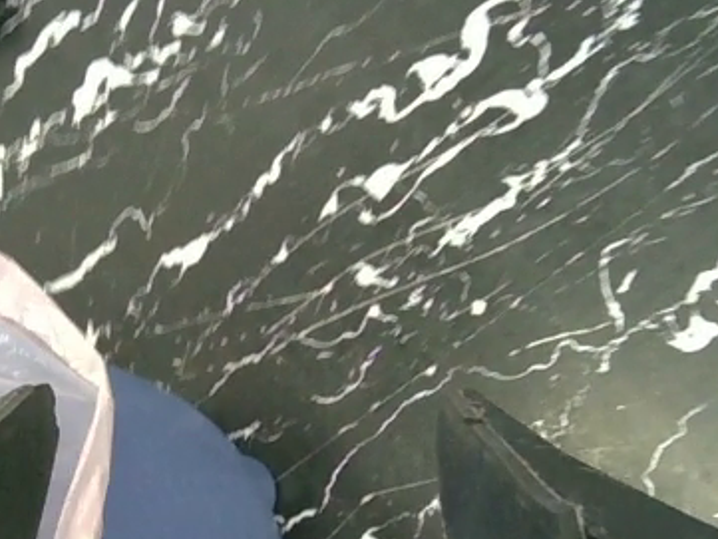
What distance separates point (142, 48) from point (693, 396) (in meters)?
0.344

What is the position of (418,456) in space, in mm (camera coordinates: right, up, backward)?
(26, -85, -393)

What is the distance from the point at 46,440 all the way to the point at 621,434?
28.6 cm

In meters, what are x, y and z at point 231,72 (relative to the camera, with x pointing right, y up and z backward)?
(-0.071, 0.108, -0.474)

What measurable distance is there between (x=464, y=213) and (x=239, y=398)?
14.2cm

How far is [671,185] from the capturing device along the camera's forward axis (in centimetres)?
39.4

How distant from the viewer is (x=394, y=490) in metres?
0.392

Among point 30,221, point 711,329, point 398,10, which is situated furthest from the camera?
point 30,221

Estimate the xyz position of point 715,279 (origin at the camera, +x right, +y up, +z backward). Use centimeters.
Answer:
(15.0, -0.5, -37.9)

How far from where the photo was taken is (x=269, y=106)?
18.17 inches

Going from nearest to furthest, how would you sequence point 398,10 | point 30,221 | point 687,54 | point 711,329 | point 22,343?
point 22,343
point 711,329
point 687,54
point 398,10
point 30,221

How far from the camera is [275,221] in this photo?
1.454 feet

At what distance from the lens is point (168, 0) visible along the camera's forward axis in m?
0.499

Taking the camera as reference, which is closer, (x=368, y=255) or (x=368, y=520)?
(x=368, y=520)

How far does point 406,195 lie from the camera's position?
1.402 ft

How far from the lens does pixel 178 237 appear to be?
457 millimetres

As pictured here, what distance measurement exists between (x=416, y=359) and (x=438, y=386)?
17 millimetres

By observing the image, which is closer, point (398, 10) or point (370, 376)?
point (370, 376)

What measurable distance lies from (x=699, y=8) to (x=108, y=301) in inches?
12.78

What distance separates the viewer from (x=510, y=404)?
0.388 m

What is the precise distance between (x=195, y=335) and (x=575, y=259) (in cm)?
19.0

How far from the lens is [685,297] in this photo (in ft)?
1.247

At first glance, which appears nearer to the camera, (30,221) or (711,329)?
(711,329)
